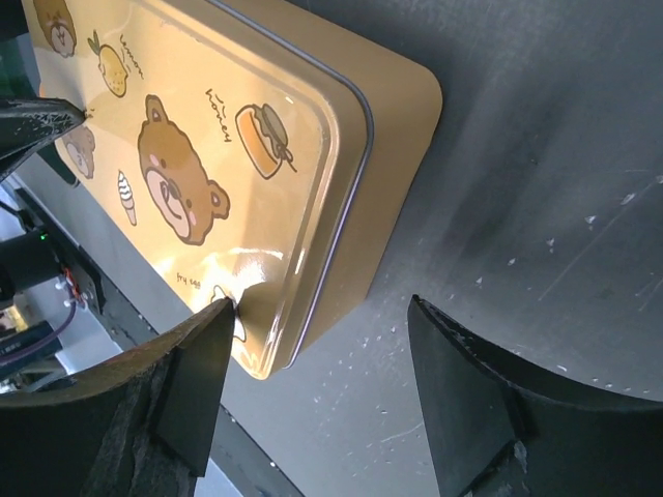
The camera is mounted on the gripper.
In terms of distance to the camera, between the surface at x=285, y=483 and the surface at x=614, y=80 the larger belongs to the surface at x=285, y=483.
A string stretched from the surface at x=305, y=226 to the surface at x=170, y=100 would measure 66 mm.
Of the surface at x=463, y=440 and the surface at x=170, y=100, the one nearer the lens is the surface at x=463, y=440.
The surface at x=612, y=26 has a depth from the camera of 97 mm.
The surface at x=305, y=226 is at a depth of 113 mm.
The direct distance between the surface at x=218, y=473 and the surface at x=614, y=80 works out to 500 mm.
